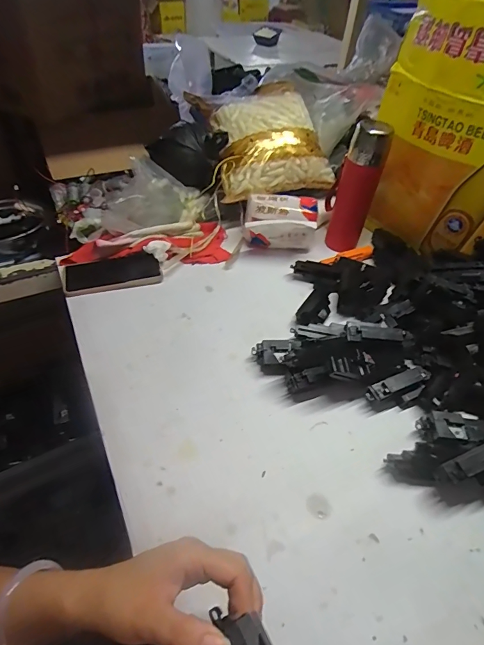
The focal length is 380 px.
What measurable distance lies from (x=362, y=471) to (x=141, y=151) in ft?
2.265

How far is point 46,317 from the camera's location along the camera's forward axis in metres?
0.991

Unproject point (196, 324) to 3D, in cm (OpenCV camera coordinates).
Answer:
(-7.4, 0.3, 61.7)

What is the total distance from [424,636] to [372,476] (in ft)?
0.496

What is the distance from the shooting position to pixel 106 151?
73.2 cm

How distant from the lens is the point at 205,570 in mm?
257

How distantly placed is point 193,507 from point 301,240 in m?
0.518

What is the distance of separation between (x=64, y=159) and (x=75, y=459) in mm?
657

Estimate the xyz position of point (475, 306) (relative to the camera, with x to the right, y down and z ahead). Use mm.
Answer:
(373, -25, 608)

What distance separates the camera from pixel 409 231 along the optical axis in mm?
748

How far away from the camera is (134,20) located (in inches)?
27.97

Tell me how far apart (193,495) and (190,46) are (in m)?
1.054

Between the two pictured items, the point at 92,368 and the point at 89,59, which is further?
the point at 89,59

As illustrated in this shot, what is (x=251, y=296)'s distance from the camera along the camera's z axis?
26.59 inches

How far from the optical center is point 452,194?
65.4 centimetres

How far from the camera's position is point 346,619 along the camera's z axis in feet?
1.192

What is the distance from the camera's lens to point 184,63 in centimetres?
97.9

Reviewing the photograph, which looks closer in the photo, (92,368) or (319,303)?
(92,368)

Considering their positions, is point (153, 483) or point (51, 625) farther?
point (153, 483)

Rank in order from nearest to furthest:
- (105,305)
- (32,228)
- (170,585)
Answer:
(170,585) → (105,305) → (32,228)

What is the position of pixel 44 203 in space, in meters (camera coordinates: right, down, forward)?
(-0.387, -0.233, 0.746)

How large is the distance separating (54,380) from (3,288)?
530 mm

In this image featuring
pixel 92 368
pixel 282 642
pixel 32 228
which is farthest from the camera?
pixel 32 228
